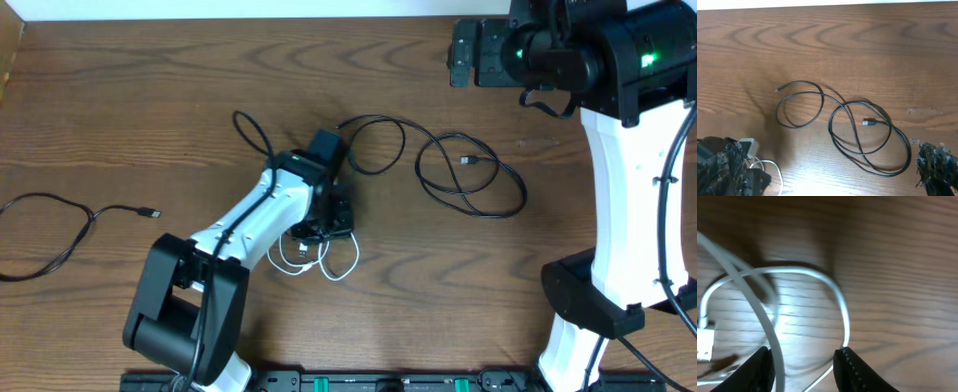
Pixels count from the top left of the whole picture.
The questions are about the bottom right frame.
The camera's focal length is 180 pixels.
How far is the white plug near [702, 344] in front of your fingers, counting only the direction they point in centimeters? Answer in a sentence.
I'd say 1.9 cm.
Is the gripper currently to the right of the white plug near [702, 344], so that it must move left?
Yep
